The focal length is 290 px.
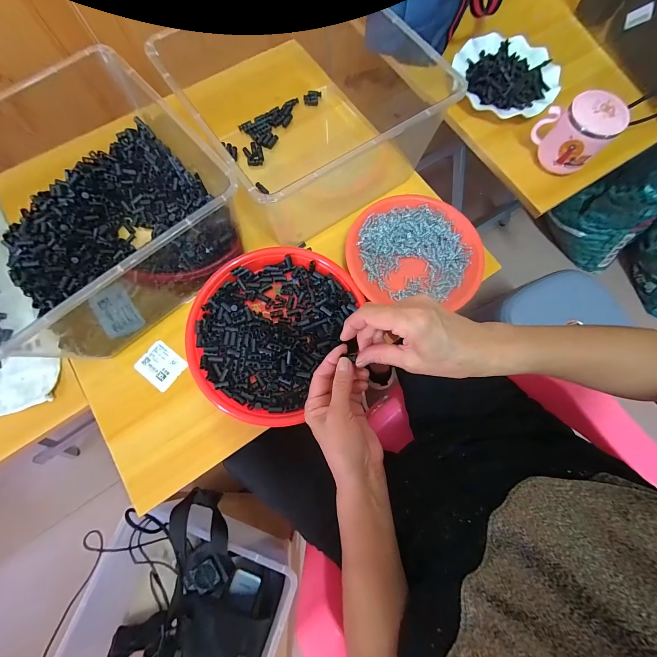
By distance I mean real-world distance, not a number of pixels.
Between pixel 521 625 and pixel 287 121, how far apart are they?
0.669 metres

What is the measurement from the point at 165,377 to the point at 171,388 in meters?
0.017

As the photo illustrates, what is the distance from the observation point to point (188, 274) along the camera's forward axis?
0.382m

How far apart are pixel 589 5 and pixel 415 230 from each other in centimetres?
60.4

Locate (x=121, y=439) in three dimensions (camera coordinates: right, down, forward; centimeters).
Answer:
(-26.8, 14.4, 37.5)

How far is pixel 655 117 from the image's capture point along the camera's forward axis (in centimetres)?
49.0

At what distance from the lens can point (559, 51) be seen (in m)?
0.579

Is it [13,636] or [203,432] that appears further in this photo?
[13,636]

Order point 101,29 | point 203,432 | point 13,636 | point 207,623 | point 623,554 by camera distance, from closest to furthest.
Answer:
point 623,554
point 203,432
point 207,623
point 101,29
point 13,636

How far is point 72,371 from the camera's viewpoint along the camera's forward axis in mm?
400

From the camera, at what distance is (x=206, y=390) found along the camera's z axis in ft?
1.205

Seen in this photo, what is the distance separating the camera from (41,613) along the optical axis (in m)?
0.866

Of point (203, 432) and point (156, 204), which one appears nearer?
point (203, 432)

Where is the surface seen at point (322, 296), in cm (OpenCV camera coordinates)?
(-0.9, -4.5, 40.5)

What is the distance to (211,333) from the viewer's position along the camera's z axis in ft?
1.286

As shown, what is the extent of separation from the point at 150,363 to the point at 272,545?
423mm

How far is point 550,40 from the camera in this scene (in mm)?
582

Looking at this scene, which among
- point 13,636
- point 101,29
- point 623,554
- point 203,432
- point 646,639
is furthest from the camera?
point 13,636

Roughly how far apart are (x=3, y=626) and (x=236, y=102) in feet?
4.858

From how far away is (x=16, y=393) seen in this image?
1.275 feet

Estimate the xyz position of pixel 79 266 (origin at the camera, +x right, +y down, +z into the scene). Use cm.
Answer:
(-34.3, -8.6, 40.0)

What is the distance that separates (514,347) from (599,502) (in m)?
0.136

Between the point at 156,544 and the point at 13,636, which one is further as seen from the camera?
the point at 13,636
